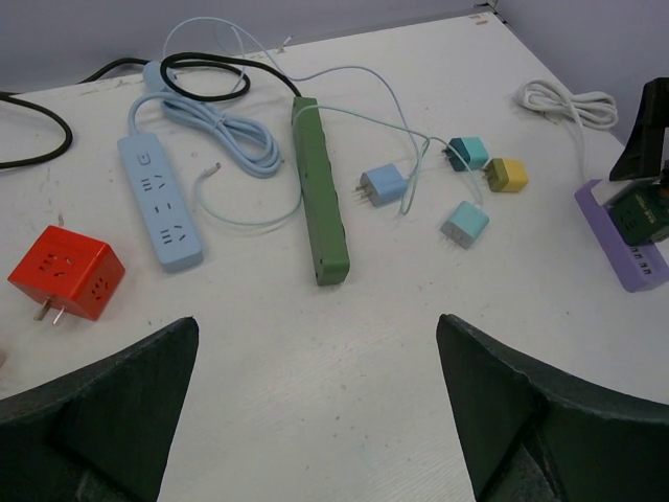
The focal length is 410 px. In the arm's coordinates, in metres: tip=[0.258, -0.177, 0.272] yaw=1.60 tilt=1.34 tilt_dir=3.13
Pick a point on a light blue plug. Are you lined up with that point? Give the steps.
Light blue plug: pixel (465, 224)
Spot straight below the gripper: (287, 416)
Offset right in the picture ≈ 0.199 m
Offset up in the picture ≈ 0.214 m
Picture right, in the arm's axes = (cos(yaw), sin(yaw)) = (cos(1.60), sin(1.60)) = (-0.029, 1.000)
Picture up, in the arm's axes = (-sin(yaw), cos(yaw)) = (-1.000, -0.029)
Move = offset right × picture right + offset up × picture up = 0.199 × (-0.029, 1.000) + 0.214 × (-1.000, -0.029) = (-0.220, 0.193) m
Goal = tip + move = (0.258, -0.177) + (-0.220, 0.193) = (0.038, 0.016) m
Distance to move = √((-0.220)² + 0.193²) = 0.293 m
Lined up (within 0.02 m)? 0.293 ≥ 0.02, so no
